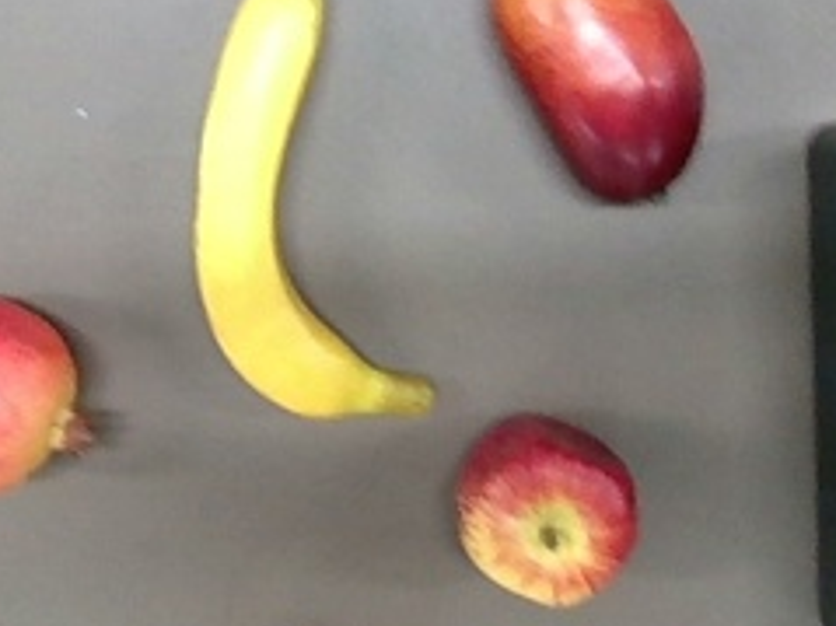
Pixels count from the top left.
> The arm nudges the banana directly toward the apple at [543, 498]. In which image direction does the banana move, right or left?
right
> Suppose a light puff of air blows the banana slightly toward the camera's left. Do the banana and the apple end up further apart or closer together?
further apart
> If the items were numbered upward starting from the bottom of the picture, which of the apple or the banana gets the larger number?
the banana
